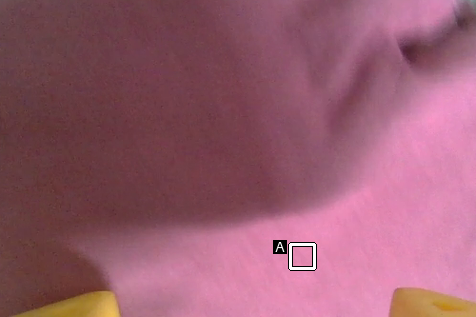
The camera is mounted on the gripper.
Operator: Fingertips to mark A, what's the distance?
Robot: 3.3 centimetres.
